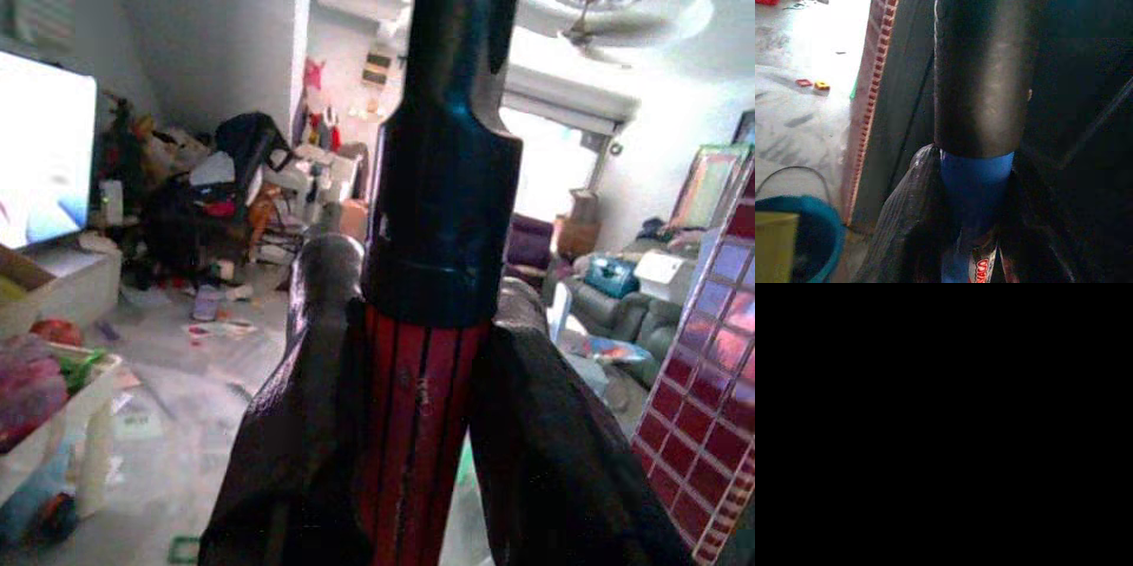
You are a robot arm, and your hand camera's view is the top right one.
How far into the scene is the blue handle located at <973, 194>, counting from the camera (centimeters)?
Answer: 6.6 centimetres
In three-dimensional space, how far apart are pixel <1021, 181> and pixel <889, 207> (centimeters)?
Answer: 3.7 centimetres
what is distance of pixel <1021, 181> to the camera
Measure in centimeters.
Answer: 6.8 centimetres
Roughly how much farther back than pixel <889, 207> is pixel <989, 267> (centimeters)?
Answer: 2.6 centimetres
Tell me the distance between pixel <887, 25> and the blue handle located at <973, 194>. Measure in centimeters.
Answer: 42.7 centimetres
Distance from pixel <770, 168> to pixel <791, 137> (centimeters)?
Answer: 19.4 centimetres
